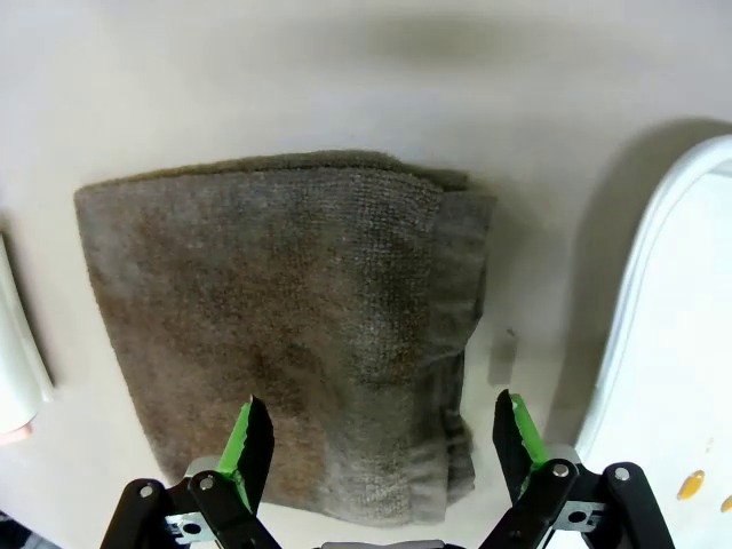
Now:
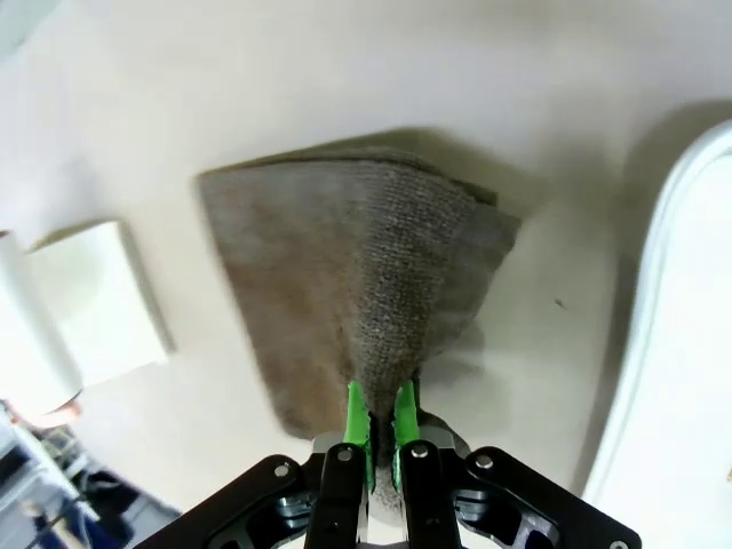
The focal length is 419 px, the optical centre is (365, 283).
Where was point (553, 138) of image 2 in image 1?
[523, 144]
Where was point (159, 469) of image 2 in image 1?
[53, 513]
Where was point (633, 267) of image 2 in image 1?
[598, 290]
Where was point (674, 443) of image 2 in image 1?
hidden
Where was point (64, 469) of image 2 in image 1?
out of view
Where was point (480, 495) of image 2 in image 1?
on the gripper
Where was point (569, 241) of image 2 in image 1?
[531, 263]
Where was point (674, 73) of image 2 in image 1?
[656, 84]
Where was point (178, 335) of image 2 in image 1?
[61, 369]
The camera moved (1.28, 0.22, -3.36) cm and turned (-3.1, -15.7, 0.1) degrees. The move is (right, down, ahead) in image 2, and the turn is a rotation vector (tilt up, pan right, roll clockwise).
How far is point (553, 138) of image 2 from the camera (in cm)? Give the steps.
Same point in image 1: (523, 144)
Lens distortion: too large to triangulate
Depth ≈ 13.3 cm
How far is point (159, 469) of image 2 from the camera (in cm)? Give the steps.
Same point in image 1: (53, 513)
Lens distortion: too large to triangulate
Depth ≈ 44.4 cm
